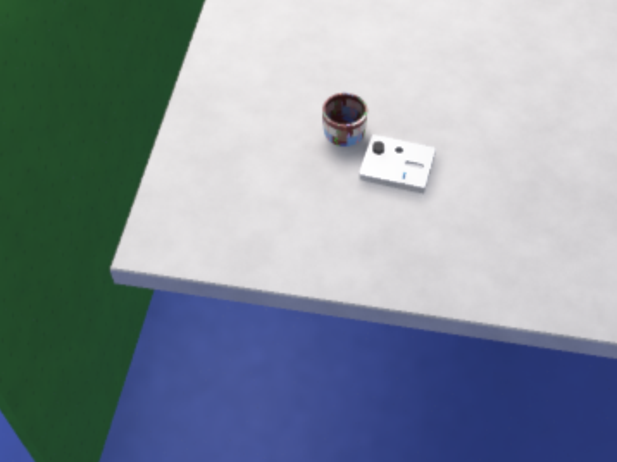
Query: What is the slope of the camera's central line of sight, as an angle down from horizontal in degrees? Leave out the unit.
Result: 54
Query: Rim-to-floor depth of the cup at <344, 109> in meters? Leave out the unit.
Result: 0.033
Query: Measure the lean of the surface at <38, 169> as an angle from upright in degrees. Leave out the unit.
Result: 0
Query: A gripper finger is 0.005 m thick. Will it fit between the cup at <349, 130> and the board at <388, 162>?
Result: Yes
